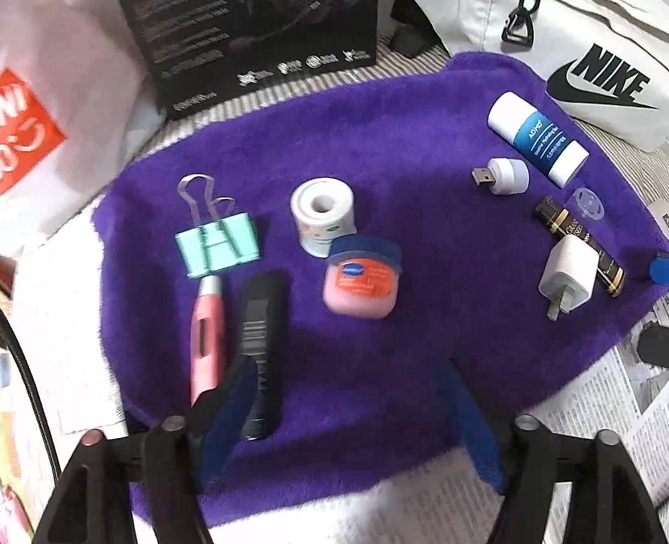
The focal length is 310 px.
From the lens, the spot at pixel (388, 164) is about nineteen centimetres away.
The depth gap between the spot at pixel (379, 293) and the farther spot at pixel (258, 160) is six centimetres.
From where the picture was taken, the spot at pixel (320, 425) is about thirteen centimetres away.
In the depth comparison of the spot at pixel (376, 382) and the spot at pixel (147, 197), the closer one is the spot at pixel (376, 382).
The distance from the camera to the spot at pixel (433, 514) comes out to eleven centimetres.
